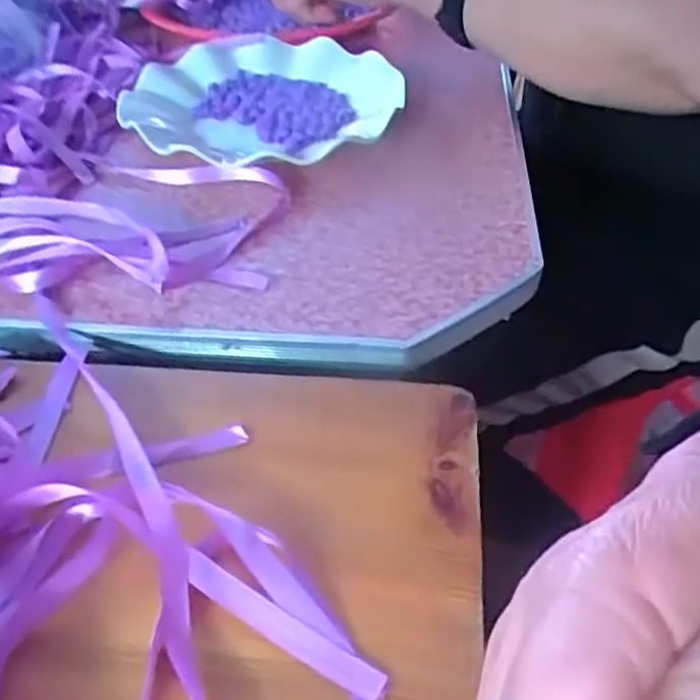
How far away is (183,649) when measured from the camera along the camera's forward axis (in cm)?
23.5

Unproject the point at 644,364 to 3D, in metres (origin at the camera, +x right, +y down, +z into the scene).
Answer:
(0.269, 0.013, 0.682)

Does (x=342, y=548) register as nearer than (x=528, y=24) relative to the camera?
Yes

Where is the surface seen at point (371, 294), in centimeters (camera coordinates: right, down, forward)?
(1.1, -2.8, 37.7)

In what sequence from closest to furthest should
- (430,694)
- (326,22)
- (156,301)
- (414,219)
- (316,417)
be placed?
1. (430,694)
2. (316,417)
3. (156,301)
4. (414,219)
5. (326,22)

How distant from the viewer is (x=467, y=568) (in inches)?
10.26

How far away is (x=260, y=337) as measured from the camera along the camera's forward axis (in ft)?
1.161

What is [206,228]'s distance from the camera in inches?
16.73

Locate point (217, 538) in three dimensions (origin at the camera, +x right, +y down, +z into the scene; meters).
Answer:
(-0.046, 0.066, 0.261)

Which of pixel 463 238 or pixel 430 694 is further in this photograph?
pixel 463 238

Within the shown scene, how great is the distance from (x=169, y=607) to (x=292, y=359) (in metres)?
0.142

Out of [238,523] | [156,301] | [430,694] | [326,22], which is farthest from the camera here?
[326,22]

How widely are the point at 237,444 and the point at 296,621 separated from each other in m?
0.083

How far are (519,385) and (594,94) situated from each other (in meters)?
0.323

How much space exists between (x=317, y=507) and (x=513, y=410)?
1.567 ft

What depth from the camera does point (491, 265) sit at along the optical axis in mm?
393

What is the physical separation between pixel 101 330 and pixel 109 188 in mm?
142

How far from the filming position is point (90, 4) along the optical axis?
64.9cm

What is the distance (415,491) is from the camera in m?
0.286

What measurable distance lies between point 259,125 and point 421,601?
35.7 centimetres

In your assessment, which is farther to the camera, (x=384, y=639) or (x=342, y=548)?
(x=342, y=548)

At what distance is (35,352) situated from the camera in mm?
376

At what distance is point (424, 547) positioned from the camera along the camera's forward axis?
0.881 feet
